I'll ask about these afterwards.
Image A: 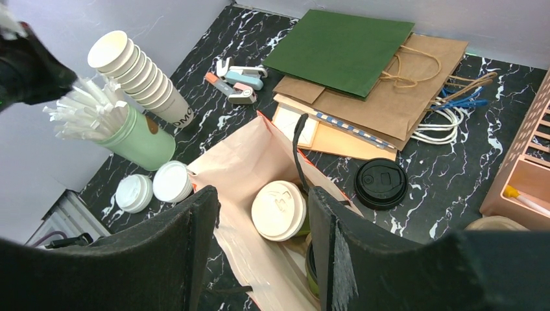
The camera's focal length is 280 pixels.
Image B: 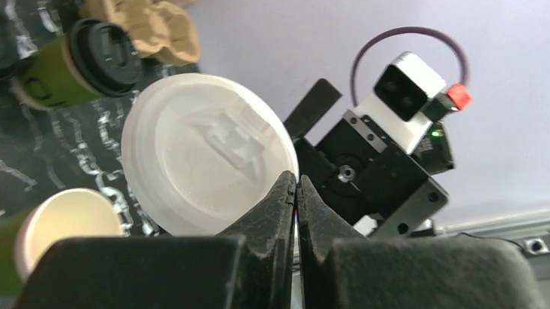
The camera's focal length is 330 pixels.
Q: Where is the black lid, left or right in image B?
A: Left
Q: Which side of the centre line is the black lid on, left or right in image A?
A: Right
